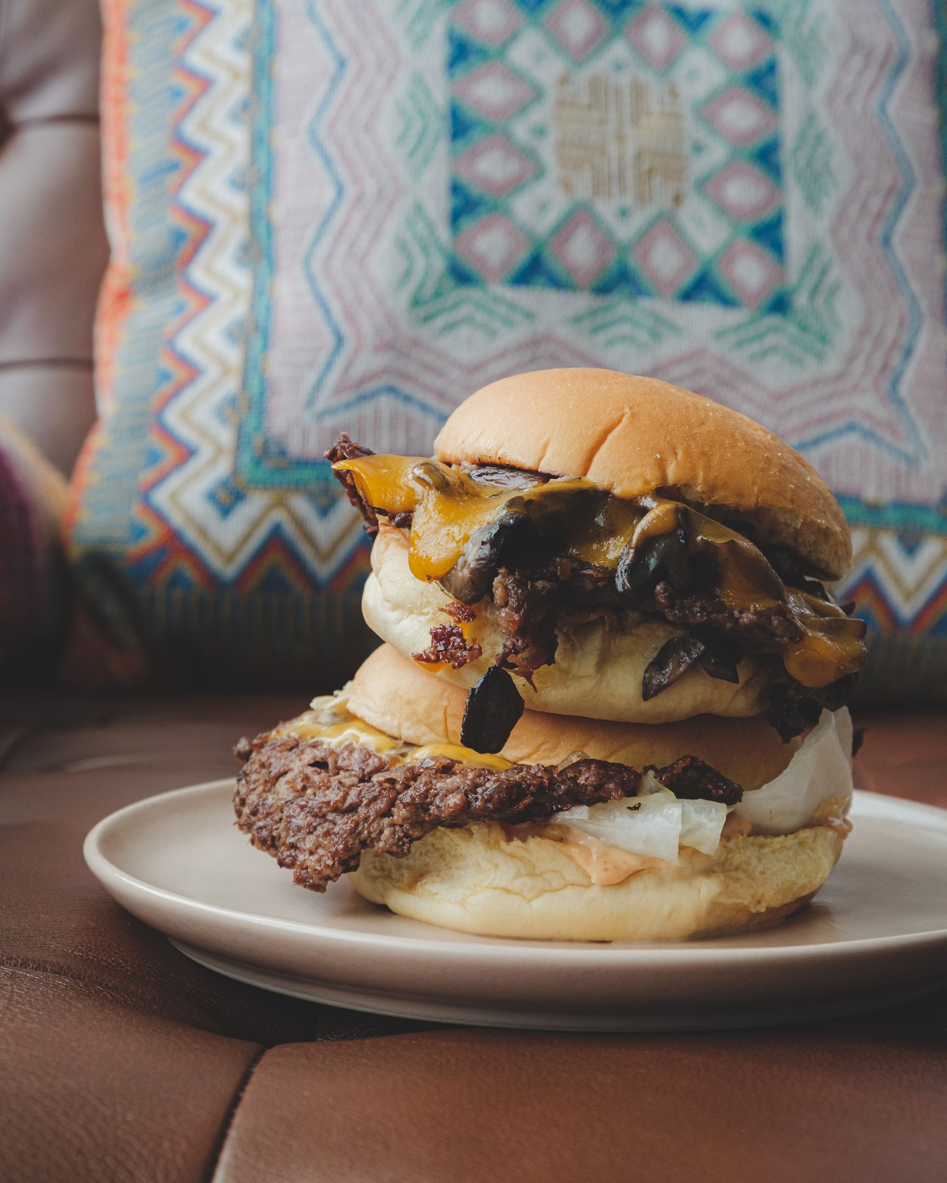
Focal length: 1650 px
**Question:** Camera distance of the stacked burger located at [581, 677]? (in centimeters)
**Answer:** 34.7 cm.

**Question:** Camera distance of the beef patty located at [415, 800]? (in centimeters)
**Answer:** 34.1 cm.

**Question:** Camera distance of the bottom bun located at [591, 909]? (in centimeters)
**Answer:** 33.9 cm.

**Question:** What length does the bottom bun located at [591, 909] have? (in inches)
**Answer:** 3.8 in.

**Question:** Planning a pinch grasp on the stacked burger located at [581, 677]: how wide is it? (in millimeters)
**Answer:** 131 mm.

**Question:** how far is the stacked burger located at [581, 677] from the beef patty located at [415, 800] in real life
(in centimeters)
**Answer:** 4.4 cm.

